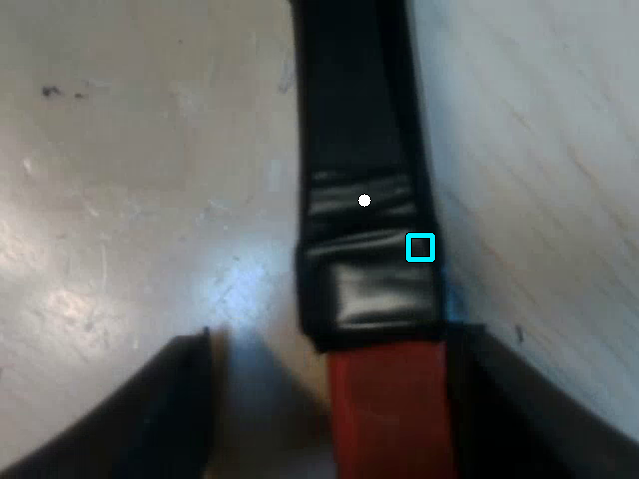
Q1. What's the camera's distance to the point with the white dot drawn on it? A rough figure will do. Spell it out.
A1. ten centimetres

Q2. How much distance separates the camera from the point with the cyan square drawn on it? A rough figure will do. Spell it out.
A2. ten centimetres

